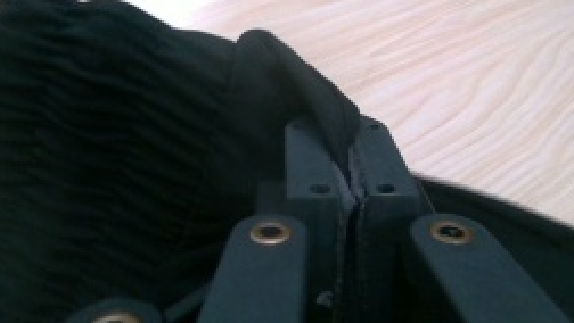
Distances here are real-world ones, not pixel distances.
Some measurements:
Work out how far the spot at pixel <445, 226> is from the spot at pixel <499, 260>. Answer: around 10 mm
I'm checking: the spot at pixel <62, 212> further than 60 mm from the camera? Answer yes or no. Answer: yes
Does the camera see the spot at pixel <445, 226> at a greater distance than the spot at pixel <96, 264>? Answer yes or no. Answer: no
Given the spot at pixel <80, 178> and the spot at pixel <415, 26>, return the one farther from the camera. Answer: the spot at pixel <415, 26>
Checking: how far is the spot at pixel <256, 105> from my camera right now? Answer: around 123 mm
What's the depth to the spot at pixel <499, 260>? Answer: around 66 mm
